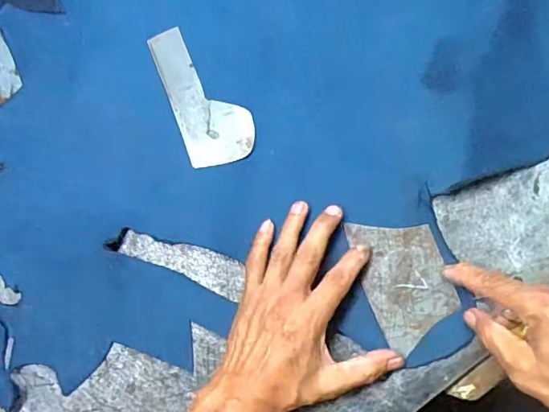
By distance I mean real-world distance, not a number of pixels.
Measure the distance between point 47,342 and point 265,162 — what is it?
0.851 feet

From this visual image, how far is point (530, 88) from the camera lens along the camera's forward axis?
38.2cm

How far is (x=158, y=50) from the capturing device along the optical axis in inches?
17.60

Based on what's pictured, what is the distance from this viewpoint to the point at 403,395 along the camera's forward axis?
38.5 cm

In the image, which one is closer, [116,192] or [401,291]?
[401,291]

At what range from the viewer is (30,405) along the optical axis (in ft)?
1.44

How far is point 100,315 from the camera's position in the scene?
0.44 metres

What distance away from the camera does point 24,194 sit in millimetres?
461

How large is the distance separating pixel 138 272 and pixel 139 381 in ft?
0.31

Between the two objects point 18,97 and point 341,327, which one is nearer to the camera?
point 341,327

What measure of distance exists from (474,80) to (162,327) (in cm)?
33.7

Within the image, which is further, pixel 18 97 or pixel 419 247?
pixel 18 97

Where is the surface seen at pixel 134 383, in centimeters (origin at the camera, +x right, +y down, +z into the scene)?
(-12.4, 15.7, 42.7)

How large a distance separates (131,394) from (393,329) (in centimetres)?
23.5

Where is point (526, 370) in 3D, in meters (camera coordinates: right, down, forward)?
(0.159, 0.104, 0.306)

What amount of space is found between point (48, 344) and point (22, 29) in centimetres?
30.3

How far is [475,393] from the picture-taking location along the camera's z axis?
38.1cm

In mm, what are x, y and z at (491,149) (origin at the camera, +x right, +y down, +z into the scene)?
(171, -45, 380)

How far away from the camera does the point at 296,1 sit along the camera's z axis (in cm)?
44.4

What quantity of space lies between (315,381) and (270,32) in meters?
0.30

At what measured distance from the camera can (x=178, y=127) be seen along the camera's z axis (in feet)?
1.42
